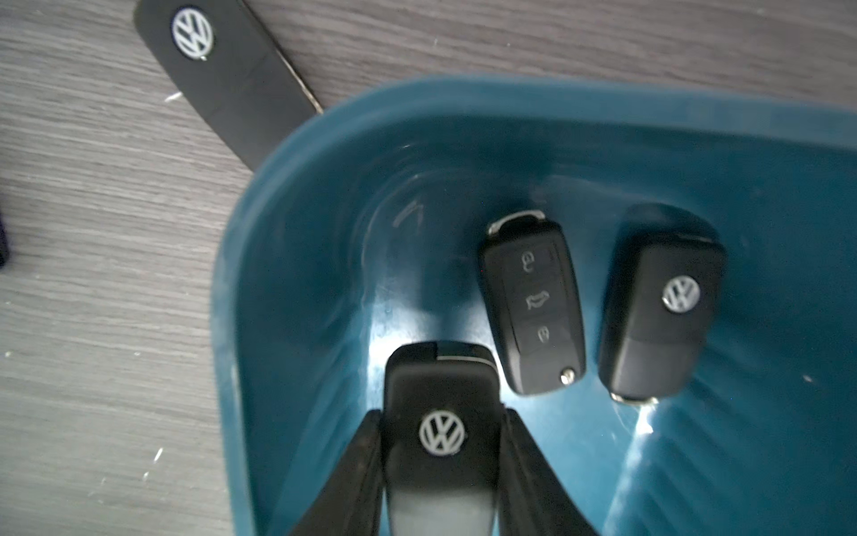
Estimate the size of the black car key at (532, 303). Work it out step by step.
Real size ≈ 6.2 cm
Opposite edges: (514, 214), (551, 390)
Apparent size = √((551 − 514)² + (390 − 214)²) = 180 px
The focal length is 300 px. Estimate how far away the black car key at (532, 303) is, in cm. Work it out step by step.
Distance from the camera = focal length × real size ÷ apparent size = 300 × 6.2 ÷ 180 = 10.3 cm
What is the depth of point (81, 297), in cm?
13.2
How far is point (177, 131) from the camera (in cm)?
11.3
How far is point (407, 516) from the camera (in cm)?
8.0
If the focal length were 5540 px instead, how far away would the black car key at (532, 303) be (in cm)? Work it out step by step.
Distance from the camera = focal length × real size ÷ apparent size = 5540 × 6.2 ÷ 180 = 190.8 cm
